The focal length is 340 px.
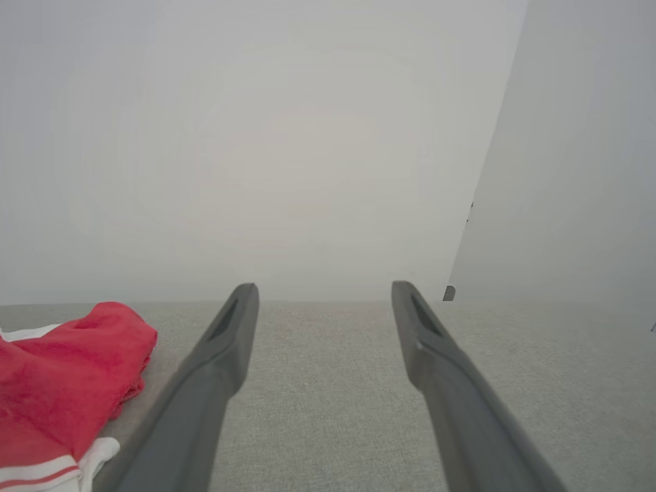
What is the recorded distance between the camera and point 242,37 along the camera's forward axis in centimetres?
47.1

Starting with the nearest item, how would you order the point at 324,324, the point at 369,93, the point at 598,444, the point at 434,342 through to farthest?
the point at 434,342
the point at 598,444
the point at 324,324
the point at 369,93

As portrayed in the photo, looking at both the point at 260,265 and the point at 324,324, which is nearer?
the point at 324,324

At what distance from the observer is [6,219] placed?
1.618 feet

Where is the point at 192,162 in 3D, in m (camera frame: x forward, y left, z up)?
(0.536, 0.219, 0.134)

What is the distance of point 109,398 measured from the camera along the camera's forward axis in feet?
0.757

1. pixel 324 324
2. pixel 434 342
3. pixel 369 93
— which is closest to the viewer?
pixel 434 342

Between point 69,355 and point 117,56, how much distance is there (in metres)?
0.405

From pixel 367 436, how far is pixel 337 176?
1.445ft

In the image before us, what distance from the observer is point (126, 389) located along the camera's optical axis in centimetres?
24.8

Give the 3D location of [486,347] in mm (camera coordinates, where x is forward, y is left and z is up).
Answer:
(366, -172, -110)

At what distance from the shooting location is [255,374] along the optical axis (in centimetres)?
30.9

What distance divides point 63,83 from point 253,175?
28.5 cm

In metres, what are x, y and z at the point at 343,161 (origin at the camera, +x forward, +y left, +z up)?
(0.599, -0.027, 0.152)

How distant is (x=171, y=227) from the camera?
575 millimetres

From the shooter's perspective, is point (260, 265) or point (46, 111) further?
point (260, 265)

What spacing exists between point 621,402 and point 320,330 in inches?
11.83

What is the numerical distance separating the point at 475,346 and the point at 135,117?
54.3cm

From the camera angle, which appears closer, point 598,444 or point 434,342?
point 434,342

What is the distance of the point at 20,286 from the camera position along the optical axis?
1.791 feet

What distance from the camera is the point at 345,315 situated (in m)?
0.411

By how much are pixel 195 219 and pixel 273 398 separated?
1.273 feet

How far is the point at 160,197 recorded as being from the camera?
549 mm
